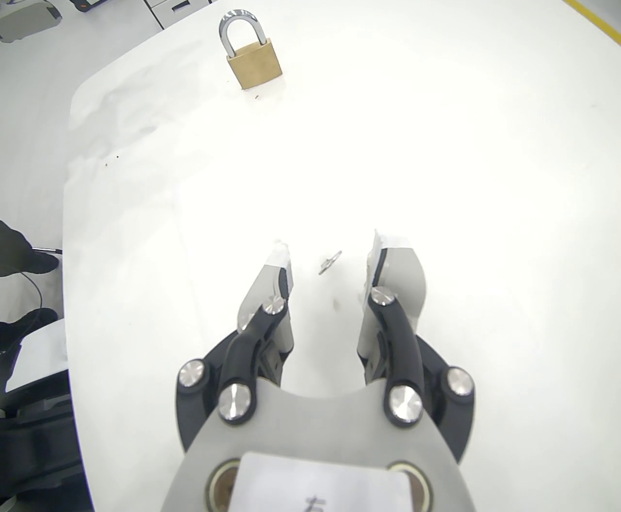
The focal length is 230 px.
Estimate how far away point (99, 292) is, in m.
0.21
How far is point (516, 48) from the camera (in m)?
0.19
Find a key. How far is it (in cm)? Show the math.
Location: (330, 261)
Edge pixels: (318, 272), (340, 250)
Size in the image = √((340 − 318)² + (272 − 250)²) = 31 px
Real size ≈ 2.2 cm
Depth = focal length × real size ÷ size in the image = 230 × 2.2 ÷ 31 = 16.3 cm
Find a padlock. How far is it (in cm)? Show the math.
Location: (253, 61)
Edge pixels: (226, 55), (268, 38)
Size in the image = √((268 − 226)² + (55 − 38)²) = 45 px
Real size ≈ 4.1 cm
Depth = focal length × real size ÷ size in the image = 230 × 4.1 ÷ 45 = 21.0 cm
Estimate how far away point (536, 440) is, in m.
0.11
